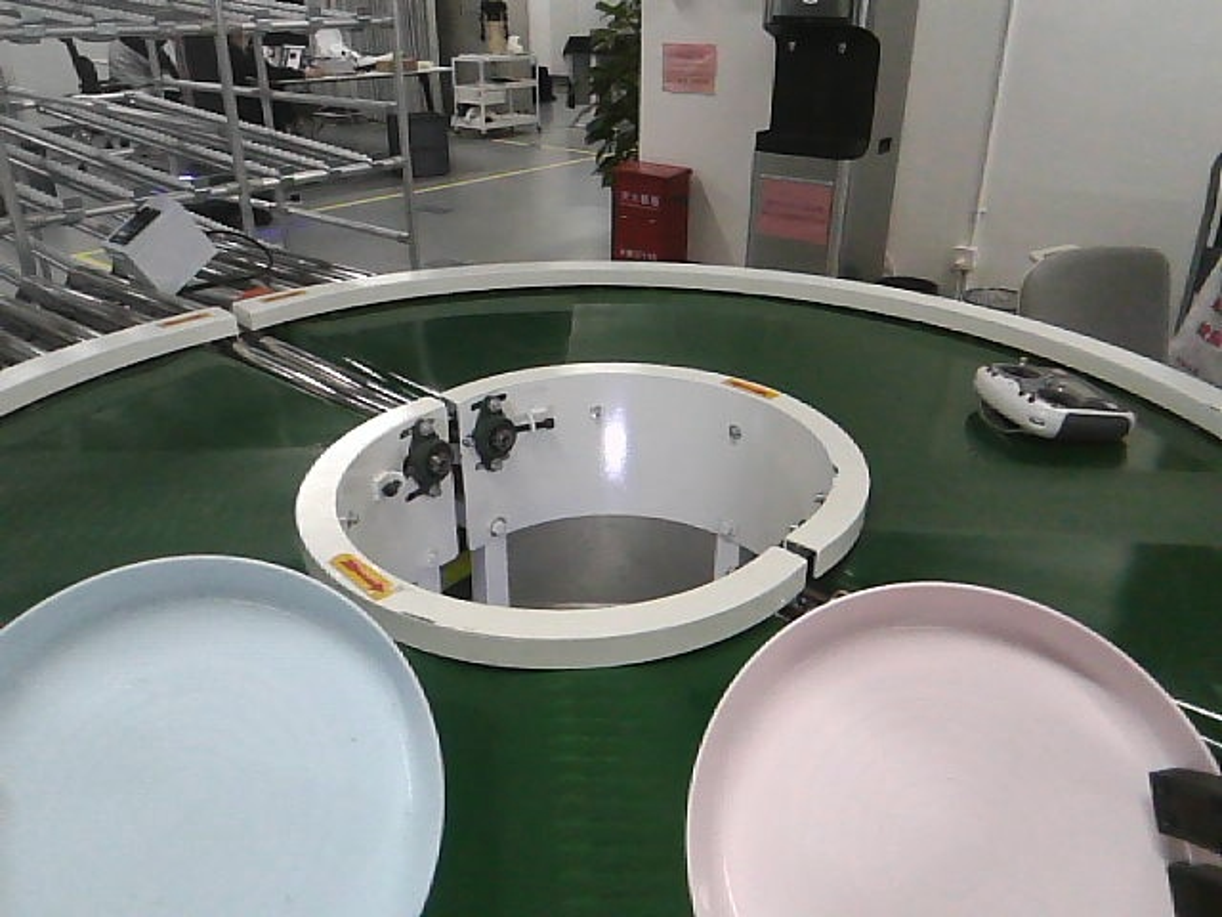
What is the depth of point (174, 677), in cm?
36.1
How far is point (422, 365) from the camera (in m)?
1.461
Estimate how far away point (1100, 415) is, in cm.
117.3
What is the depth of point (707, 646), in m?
0.814
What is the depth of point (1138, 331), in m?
1.829
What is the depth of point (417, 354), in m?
1.504
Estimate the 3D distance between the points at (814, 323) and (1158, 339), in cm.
68.7
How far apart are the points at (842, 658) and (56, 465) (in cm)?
109.8
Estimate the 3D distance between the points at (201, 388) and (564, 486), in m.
0.552
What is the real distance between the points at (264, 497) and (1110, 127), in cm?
309.3
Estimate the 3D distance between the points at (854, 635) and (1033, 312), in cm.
149.1
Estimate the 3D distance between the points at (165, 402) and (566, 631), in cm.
83.7
